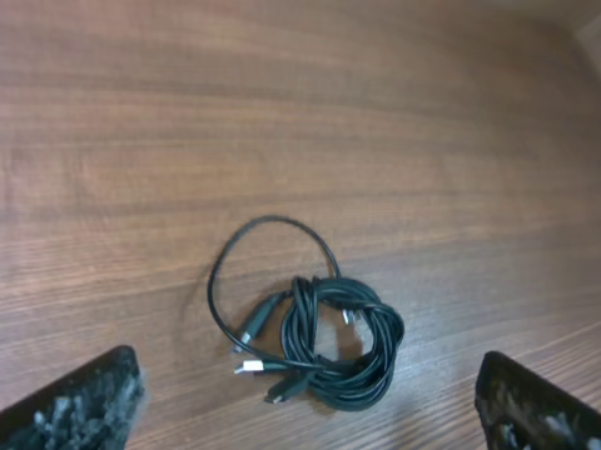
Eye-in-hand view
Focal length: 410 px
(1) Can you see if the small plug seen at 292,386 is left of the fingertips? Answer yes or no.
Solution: yes
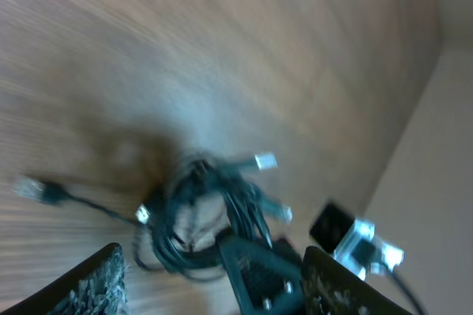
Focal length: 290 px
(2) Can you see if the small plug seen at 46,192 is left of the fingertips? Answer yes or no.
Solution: yes
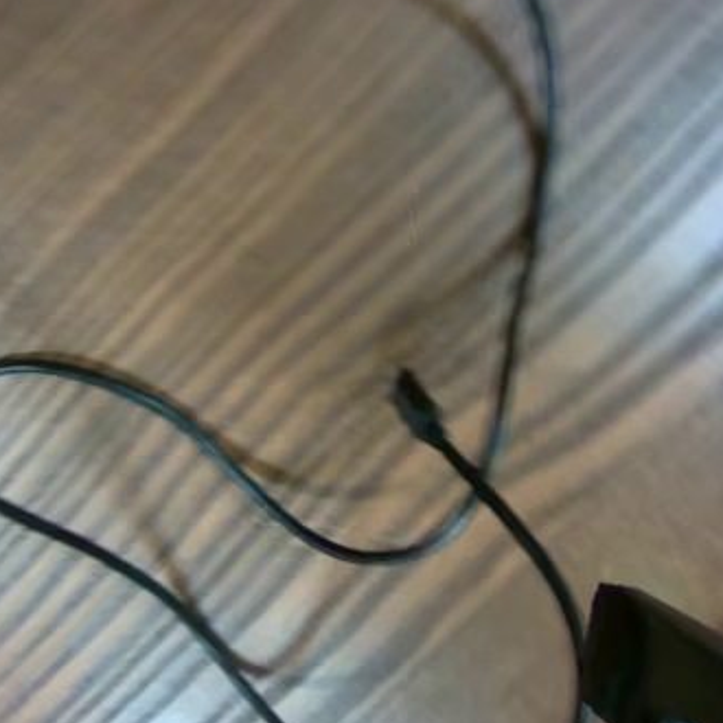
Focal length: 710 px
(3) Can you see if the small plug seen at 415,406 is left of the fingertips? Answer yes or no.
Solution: no
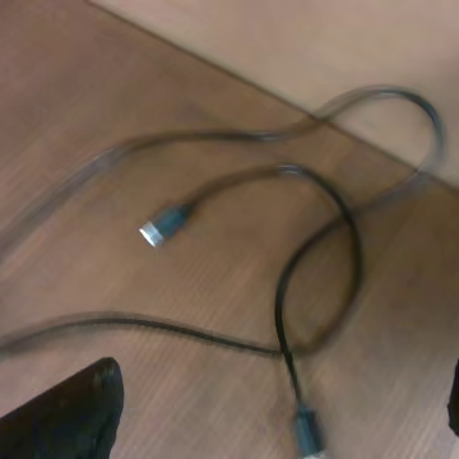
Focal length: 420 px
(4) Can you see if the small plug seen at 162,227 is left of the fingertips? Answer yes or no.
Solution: yes
